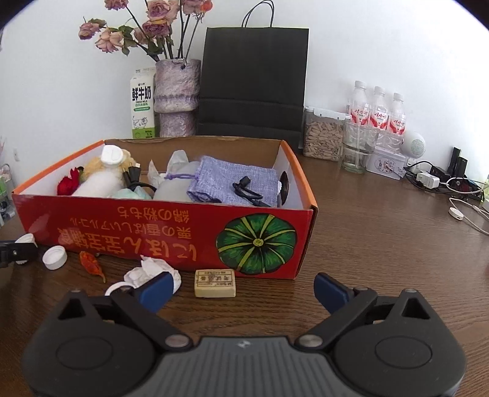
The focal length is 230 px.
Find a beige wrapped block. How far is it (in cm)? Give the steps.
Location: (215, 283)
Endpoints: (194, 283), (235, 283)
Size in the image = 235 − 194 = 41 px
Actual size ≈ 3.2 cm
Distance from the camera = focal length × actual size / size in the image = 230 × 3.2 / 41 = 18.0 cm
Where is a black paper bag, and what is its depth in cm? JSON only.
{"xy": [254, 82], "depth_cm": 46.2}
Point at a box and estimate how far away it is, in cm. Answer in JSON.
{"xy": [153, 220], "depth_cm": 15.9}
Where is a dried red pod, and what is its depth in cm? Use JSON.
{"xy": [90, 263], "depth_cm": 17.1}
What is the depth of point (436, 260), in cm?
21.3
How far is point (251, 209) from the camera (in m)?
0.15
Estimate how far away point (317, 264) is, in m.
0.21
